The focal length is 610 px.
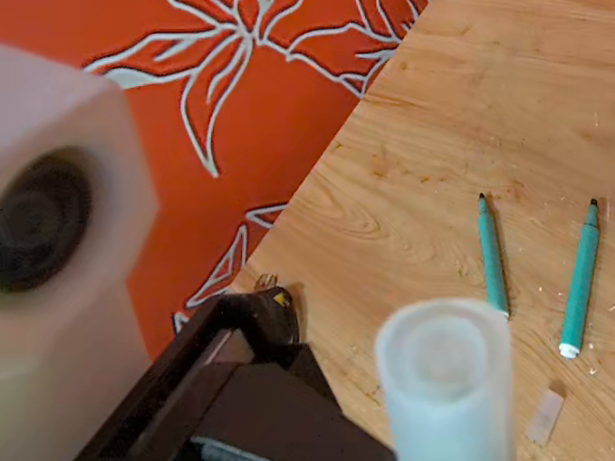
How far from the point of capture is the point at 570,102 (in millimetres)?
535

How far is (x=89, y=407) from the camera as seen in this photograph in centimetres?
14.0

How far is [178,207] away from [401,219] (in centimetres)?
26.9

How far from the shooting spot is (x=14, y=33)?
0.627 m

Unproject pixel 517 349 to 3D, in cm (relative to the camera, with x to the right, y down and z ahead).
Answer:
(16.6, 8.8, 46.5)

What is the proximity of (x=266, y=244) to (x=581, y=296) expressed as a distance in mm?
403

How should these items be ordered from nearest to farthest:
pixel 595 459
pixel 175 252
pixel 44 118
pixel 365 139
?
pixel 44 118 < pixel 595 459 < pixel 365 139 < pixel 175 252

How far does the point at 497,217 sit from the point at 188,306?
413mm

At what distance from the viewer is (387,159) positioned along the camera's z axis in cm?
67.7

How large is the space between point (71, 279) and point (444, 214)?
0.513m

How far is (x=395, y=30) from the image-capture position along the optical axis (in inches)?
32.23

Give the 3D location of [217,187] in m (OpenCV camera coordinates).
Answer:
(-0.095, -0.052, 0.769)

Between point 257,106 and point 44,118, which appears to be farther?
point 257,106

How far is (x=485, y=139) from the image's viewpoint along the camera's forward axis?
0.592 m

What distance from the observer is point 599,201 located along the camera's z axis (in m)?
0.467

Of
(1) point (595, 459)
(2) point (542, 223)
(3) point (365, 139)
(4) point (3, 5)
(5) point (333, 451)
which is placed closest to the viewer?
(5) point (333, 451)

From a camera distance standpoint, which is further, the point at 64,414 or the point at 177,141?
the point at 177,141

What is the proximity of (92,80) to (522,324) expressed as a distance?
0.439m

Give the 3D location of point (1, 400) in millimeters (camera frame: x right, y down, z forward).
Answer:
(-45, 24, 115)

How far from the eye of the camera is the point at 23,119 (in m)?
0.084

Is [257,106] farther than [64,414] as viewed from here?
Yes

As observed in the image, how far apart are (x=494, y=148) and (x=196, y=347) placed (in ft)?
1.554

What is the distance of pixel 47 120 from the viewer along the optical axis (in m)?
0.084
